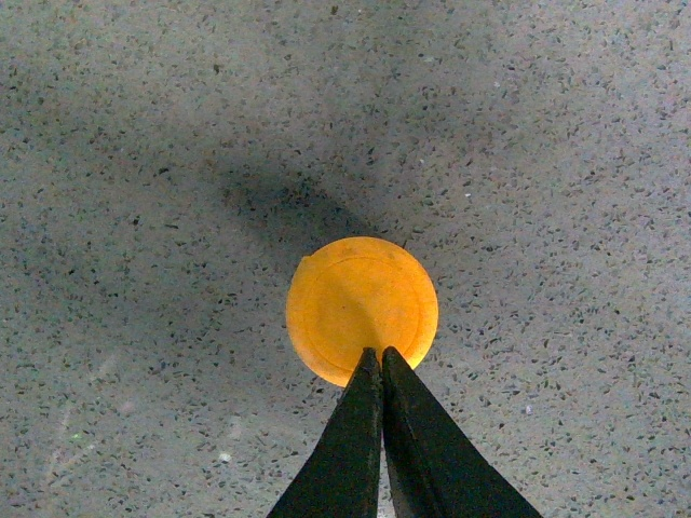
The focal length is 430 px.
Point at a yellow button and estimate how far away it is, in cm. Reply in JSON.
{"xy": [361, 294], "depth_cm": 10.1}
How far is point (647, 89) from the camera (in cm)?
17.1
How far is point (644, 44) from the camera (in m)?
0.172
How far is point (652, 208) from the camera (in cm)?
17.0
